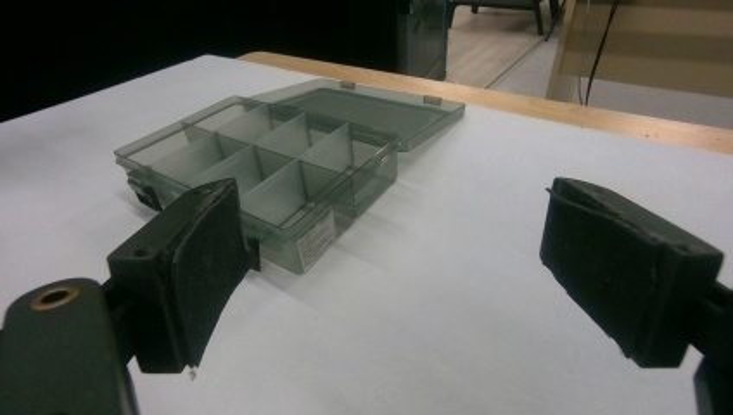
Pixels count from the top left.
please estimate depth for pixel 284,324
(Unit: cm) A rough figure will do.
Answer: 21 centimetres
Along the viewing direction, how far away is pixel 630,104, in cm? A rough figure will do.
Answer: 167 centimetres
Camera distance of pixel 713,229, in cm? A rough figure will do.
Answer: 24 centimetres
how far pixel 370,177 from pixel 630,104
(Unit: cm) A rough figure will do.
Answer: 188 centimetres
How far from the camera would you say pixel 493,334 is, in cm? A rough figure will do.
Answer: 20 centimetres
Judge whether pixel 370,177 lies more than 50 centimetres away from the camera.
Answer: nope
